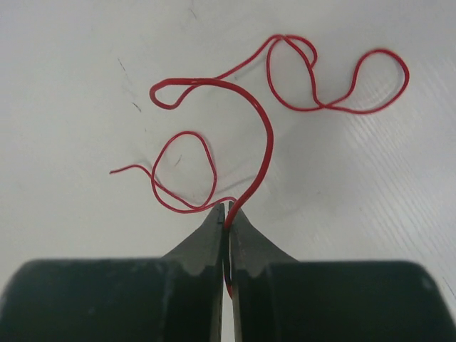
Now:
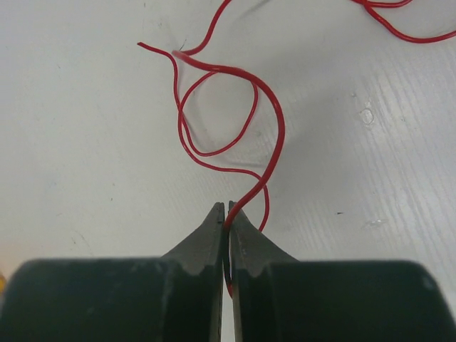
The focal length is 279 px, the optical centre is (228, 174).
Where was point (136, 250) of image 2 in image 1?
hidden
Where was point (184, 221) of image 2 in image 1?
hidden
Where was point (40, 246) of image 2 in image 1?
hidden
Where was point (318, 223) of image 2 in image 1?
hidden
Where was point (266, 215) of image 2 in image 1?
hidden
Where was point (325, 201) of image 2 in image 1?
hidden
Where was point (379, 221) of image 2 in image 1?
hidden
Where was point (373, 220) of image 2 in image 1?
hidden
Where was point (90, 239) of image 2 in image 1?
hidden
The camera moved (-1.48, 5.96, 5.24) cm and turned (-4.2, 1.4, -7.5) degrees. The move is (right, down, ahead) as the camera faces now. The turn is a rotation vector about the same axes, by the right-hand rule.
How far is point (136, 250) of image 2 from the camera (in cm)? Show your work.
In image 1: hidden, so can't triangulate
Estimated depth ≈ 28.5 cm
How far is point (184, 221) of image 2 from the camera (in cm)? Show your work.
In image 1: hidden, so can't triangulate
Estimated depth ≈ 25.5 cm
